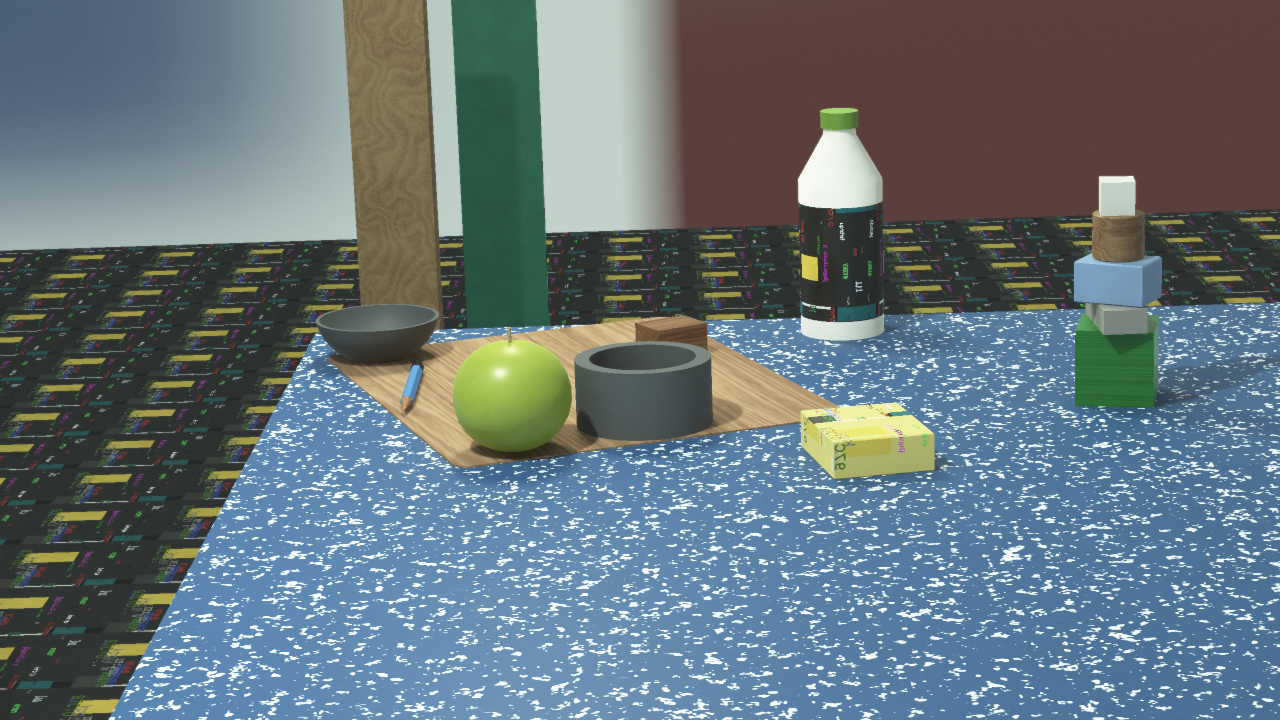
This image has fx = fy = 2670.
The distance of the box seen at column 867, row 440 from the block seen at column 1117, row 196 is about 0.29 metres.
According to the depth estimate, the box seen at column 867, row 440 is 1.75 metres from the camera.
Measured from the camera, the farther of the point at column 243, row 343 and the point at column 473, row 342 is the point at column 243, row 343.
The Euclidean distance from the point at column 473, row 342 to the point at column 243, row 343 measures 3.44 metres.
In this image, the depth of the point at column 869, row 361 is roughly 2.06 metres.
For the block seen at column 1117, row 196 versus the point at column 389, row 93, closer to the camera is the block seen at column 1117, row 196.
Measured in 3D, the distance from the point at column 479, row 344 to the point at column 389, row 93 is 1.69 metres.
